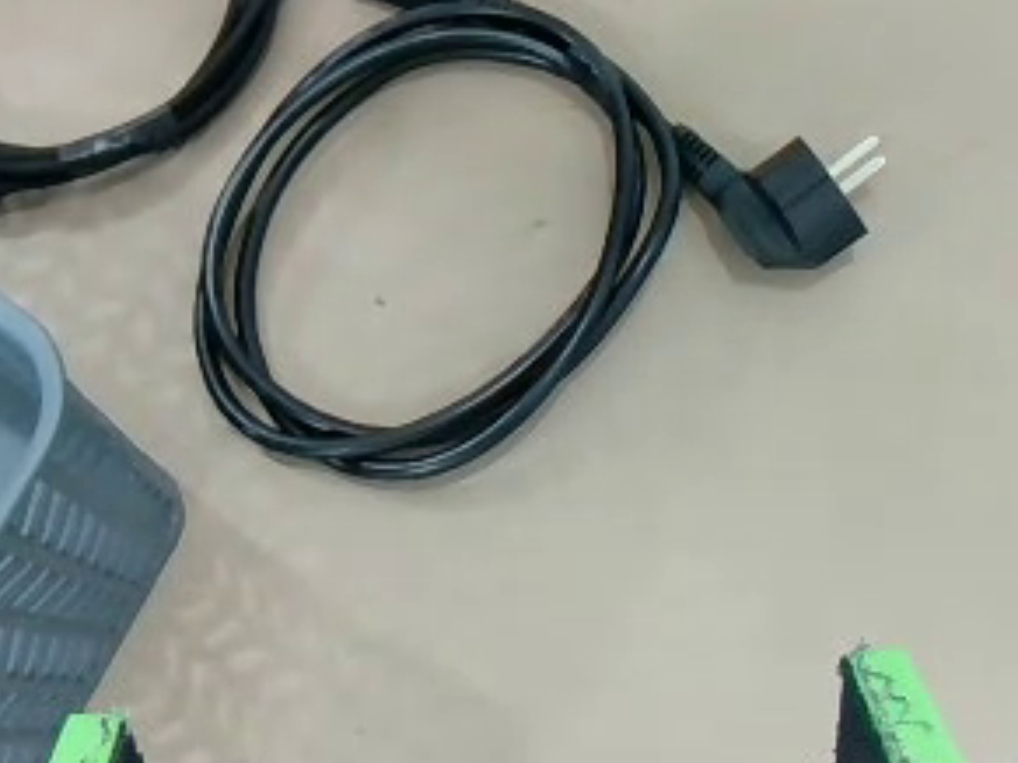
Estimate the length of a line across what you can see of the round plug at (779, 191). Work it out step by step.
True size ≈ 3.6 cm
Edges: (777, 268), (781, 149)
Size in the image = √((781 − 777)² + (268 − 149)²) = 119 px
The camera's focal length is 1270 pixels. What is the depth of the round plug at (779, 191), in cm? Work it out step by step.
Distance from the camera = focal length × true size ÷ size in the image = 1270 × 3.6 ÷ 119 = 38.4 cm
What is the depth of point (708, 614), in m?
0.362
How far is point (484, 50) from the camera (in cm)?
41.4
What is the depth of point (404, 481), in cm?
38.0
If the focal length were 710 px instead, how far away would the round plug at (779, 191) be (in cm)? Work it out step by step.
Distance from the camera = focal length × true size ÷ size in the image = 710 × 3.6 ÷ 119 = 21.5 cm
